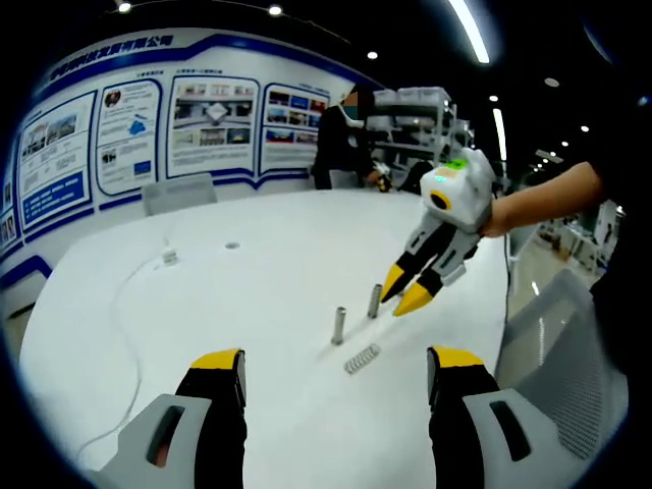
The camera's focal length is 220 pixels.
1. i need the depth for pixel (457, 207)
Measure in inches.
It's 7.4 in away.
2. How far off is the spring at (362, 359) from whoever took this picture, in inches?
Roughly 9.7 in from the viewpoint.
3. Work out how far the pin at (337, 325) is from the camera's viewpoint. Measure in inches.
The depth is 10.1 in.
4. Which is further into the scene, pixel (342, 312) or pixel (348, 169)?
The farther one is pixel (348, 169).
